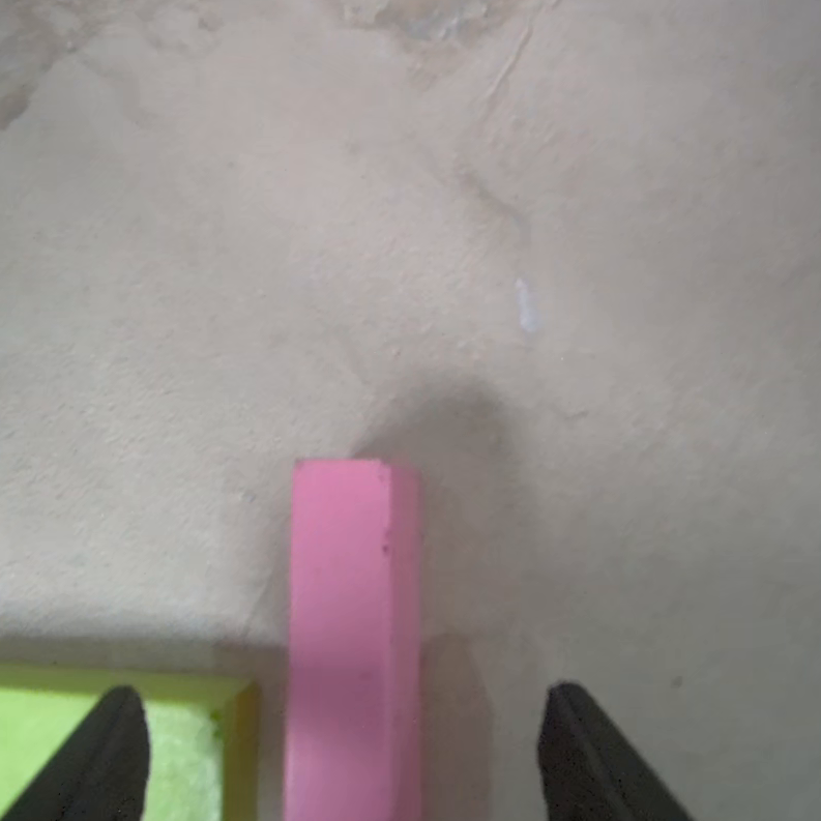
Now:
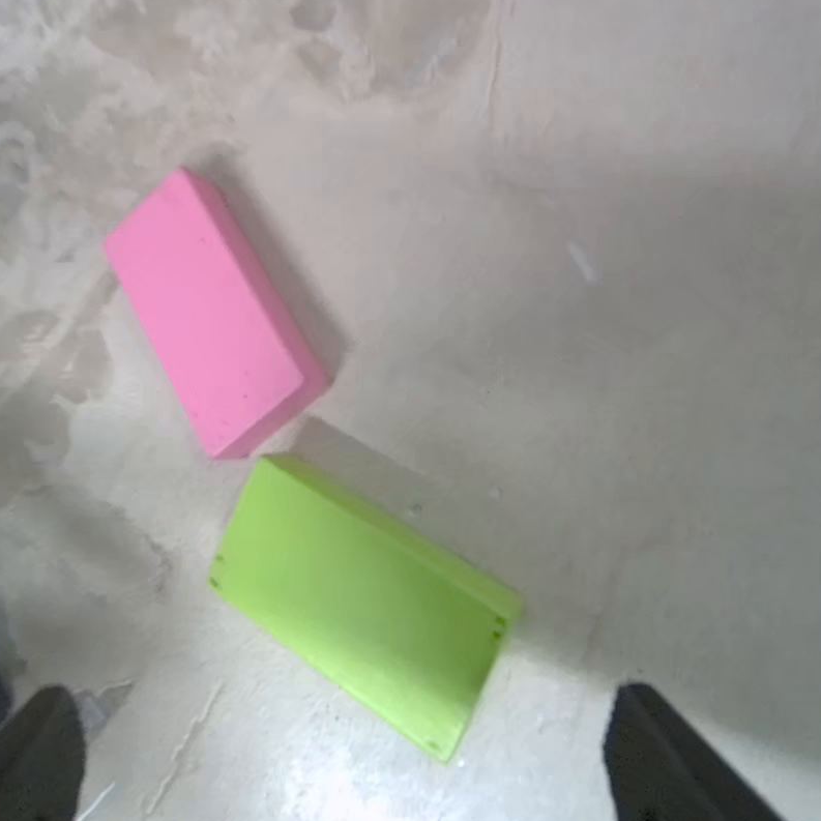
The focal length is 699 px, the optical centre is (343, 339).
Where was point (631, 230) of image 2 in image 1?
[589, 293]
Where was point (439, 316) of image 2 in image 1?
[353, 298]
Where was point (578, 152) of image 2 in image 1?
[566, 186]
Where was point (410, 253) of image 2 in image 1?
[349, 216]
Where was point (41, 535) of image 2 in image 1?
out of view
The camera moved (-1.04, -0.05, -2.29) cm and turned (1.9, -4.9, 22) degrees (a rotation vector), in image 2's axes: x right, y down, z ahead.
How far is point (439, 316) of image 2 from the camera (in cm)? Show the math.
Same point in image 1: (353, 298)
Lens distortion: small
With the camera's turn undone = (353, 298) rotated by (-1.9, 4.9, -22) degrees = (400, 308)
Parallax in x = 400 − 439 = -39 px
Pixels from centre = 400 − 343 = 57 px
Depth = (focal length × move right − pixels from centre × move ahead) ÷ parallax = (699 × (-1.04) − 57 × (-2.29)) ÷ (-39) = (-726.96 − (-130.53)) ÷ (-39) = -596.43 ÷ (-39) = 15.3 cm
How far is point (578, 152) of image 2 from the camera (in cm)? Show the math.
Same point in image 1: (566, 186)
Lens distortion: small, but non-square pixels can throw off triangulation
Depth ≈ 14.9 cm
